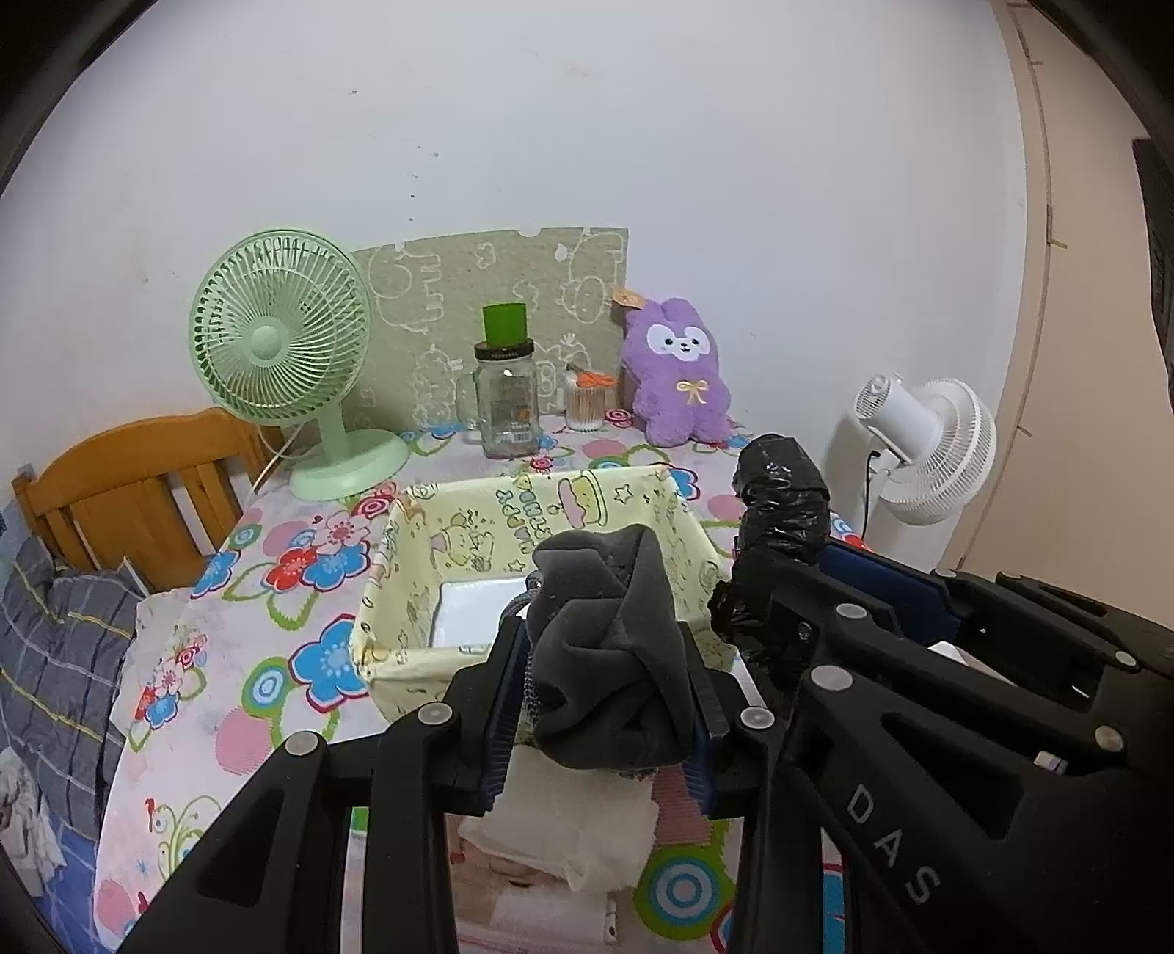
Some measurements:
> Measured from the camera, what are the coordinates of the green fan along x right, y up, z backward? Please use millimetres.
(-302, 157, -346)
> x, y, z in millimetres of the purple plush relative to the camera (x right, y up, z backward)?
(113, 180, -563)
